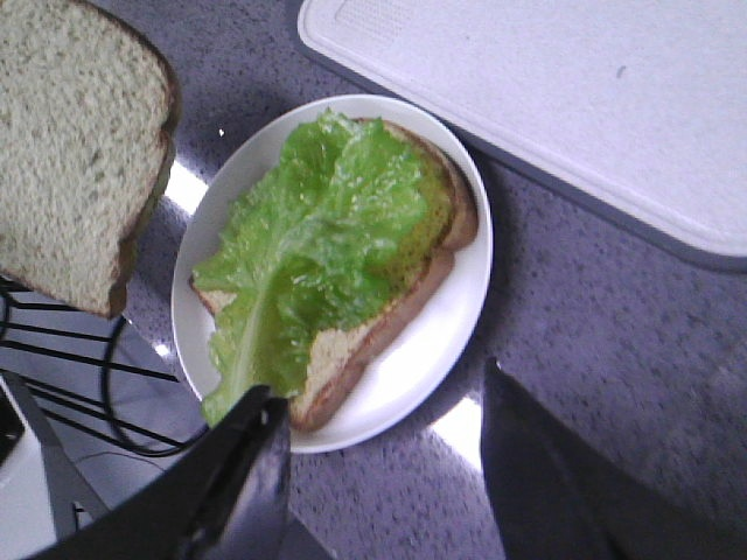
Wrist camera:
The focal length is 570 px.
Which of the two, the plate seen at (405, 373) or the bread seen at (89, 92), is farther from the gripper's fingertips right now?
bread

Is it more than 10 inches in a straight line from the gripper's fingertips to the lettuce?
no

